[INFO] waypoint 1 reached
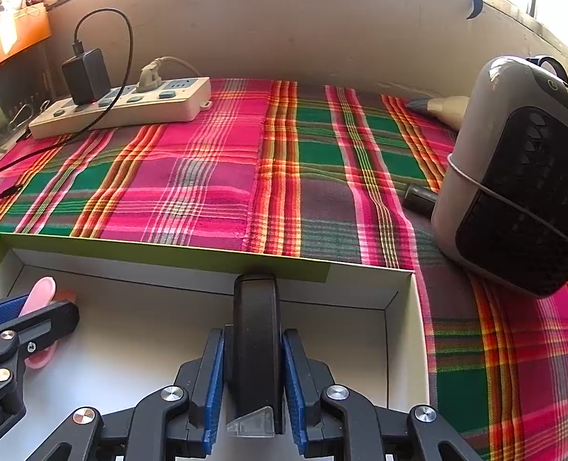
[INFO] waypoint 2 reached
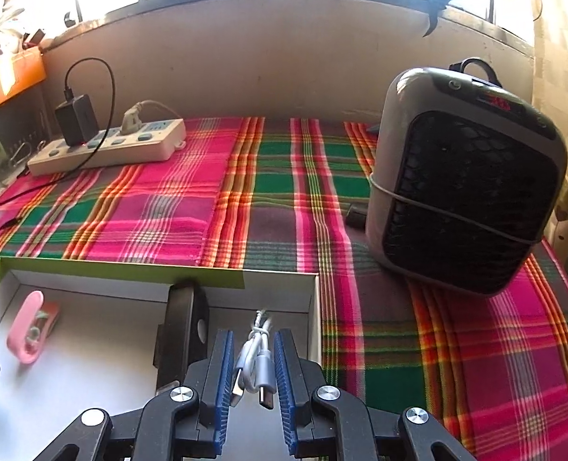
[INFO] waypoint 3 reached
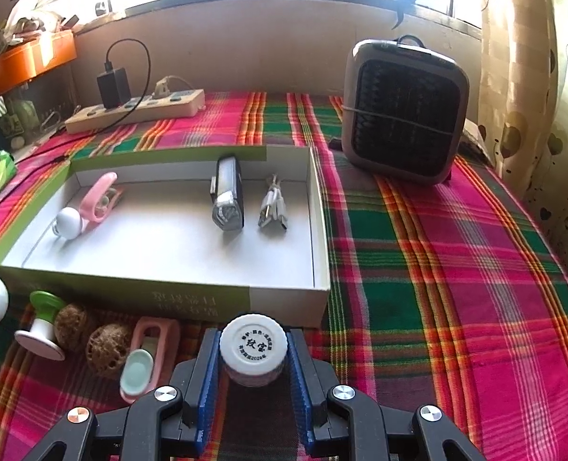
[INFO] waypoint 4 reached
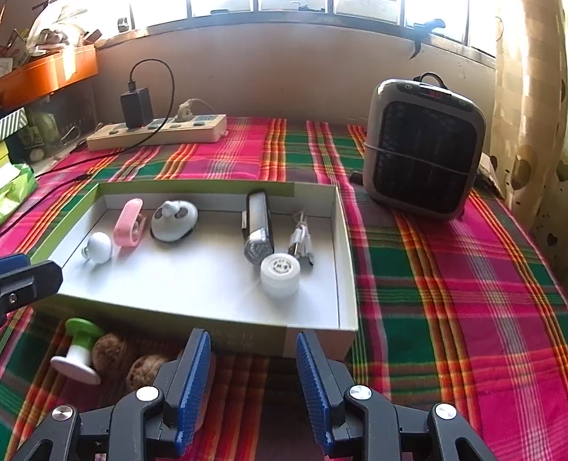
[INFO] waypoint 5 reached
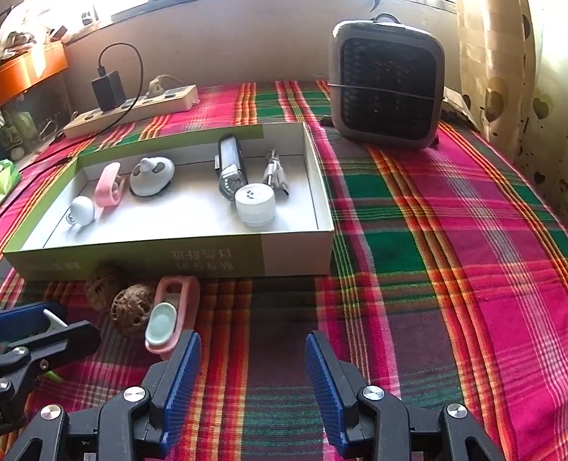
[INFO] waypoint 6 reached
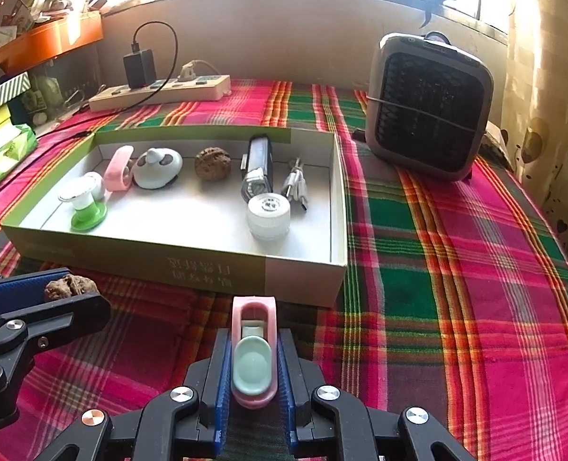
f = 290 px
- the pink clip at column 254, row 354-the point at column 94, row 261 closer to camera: The pink clip at column 254, row 354.
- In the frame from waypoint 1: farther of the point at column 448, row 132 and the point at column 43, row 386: The point at column 448, row 132.
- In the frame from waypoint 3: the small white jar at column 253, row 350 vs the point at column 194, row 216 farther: The point at column 194, row 216.
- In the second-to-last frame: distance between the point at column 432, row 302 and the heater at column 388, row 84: 204 millimetres.
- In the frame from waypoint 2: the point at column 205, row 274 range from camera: 147 millimetres.
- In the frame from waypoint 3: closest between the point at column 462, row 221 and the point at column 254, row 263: The point at column 254, row 263.
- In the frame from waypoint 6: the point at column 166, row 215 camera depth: 202 millimetres.
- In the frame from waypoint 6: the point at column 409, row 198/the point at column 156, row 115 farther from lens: The point at column 156, row 115.
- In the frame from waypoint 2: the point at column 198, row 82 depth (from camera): 412 millimetres.
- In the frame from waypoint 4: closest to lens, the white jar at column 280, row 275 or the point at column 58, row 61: The white jar at column 280, row 275.
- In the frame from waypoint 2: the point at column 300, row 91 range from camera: 410 millimetres.
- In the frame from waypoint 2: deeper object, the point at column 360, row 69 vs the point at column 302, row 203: The point at column 360, row 69.
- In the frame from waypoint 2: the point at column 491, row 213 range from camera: 130 millimetres.
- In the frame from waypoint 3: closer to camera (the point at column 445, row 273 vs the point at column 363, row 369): The point at column 363, row 369.
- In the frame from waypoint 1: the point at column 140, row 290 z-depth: 140 millimetres.
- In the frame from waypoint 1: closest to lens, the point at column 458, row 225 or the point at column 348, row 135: The point at column 458, row 225.
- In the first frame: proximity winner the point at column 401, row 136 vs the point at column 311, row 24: The point at column 401, row 136.
